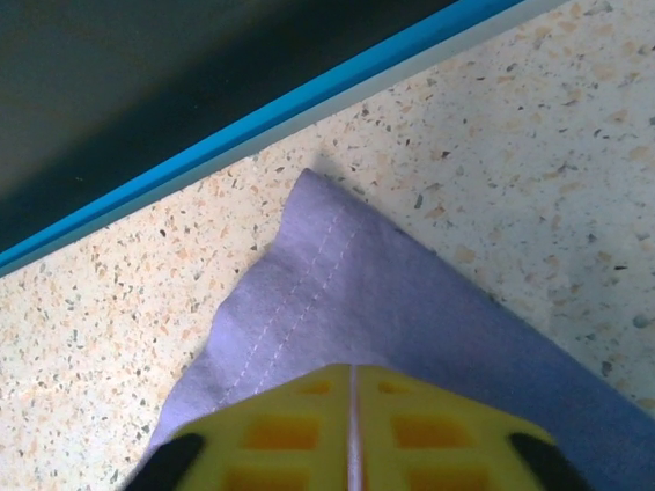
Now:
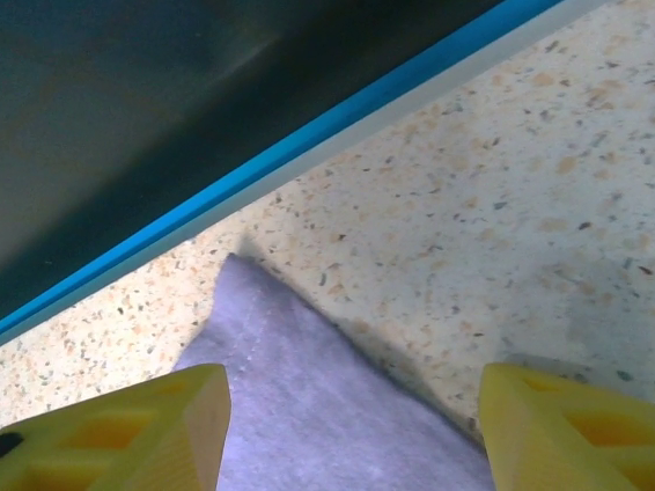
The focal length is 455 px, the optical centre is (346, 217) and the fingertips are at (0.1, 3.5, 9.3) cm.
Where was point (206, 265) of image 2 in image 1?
[270, 185]
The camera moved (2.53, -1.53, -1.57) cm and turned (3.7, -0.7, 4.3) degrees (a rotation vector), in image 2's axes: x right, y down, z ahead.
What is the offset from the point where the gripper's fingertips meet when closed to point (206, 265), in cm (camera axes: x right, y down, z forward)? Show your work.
Same point in image 1: (270, 185)
Lens distortion: small
Without the rotation = (270, 185) rotated by (-3.7, 0.7, -4.3) degrees = (275, 220)
Parallax in x = 275 - 206 = 69 px
Pixels from centre = 275 - 346 = -71 px
Depth = (focal length * move right - pixels from centre * move ahead) / parallax = (455 * 2.53 - (-71) * (-1.57)) / 69 = (1151.15 - 111.47) / 69 = 1039.68 / 69 = 15.1 cm
Right of the camera = (x - centre x) * depth / focal length = (206 - 346) * 15.1 / 455 = -4.6 cm
Down from the camera = (y - centre y) * depth / focal length = (265 - 217) * 15.1 / 455 = 1.6 cm
Offset = (right, down, depth) - fingertips = (-4.6, 1.6, 15.1) - (0.1, 3.5, 9.3) = (-4.7, -1.9, 5.8) cm
If I closed now, would that point be between the fingertips? no
